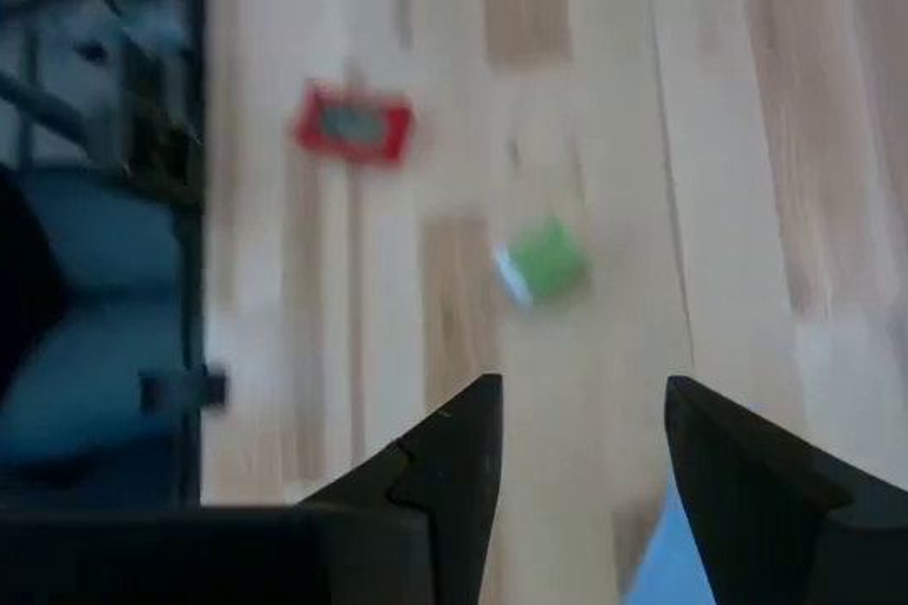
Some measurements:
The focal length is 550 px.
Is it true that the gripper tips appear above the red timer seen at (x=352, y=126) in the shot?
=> no
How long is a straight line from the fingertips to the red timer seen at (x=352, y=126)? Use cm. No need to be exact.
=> 25 cm
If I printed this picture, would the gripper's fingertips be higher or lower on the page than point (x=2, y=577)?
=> higher
